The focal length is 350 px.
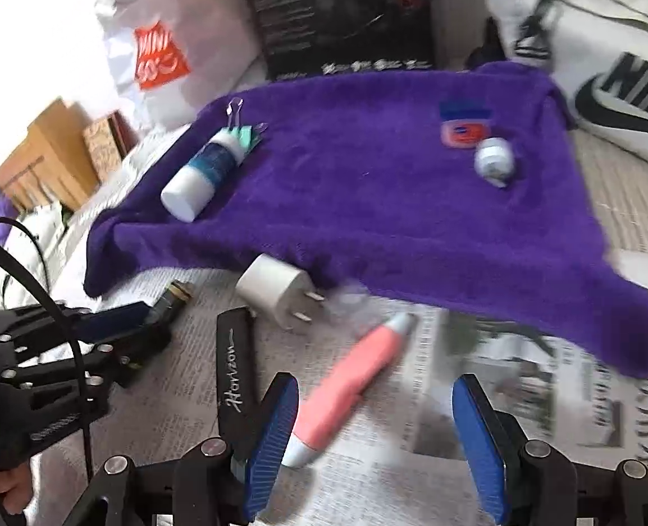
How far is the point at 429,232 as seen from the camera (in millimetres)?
189

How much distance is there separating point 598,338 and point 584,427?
0.041 meters

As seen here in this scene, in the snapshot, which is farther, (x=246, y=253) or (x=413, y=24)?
(x=413, y=24)

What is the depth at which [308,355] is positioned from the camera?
0.167m

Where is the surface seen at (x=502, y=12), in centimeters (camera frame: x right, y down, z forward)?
(14.5, -23.0, 21.5)

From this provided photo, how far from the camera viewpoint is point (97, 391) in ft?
0.427

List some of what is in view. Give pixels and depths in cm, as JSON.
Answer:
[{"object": "pink pen", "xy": [351, 382], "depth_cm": 14.1}, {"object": "white charger plug", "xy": [276, 287], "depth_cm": 16.8}]

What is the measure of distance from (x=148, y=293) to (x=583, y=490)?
10.58 inches

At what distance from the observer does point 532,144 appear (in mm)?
212

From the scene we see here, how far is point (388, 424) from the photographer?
13.4cm

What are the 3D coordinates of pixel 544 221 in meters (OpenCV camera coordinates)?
(0.124, -0.026, 0.167)

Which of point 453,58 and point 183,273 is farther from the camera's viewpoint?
point 453,58

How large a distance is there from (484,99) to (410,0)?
0.146m

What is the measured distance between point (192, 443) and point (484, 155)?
0.238 meters

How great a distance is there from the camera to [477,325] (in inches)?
5.93

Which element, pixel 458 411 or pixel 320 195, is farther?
pixel 320 195

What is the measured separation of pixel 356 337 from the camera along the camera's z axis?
0.166 meters

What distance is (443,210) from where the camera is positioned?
19.7 centimetres
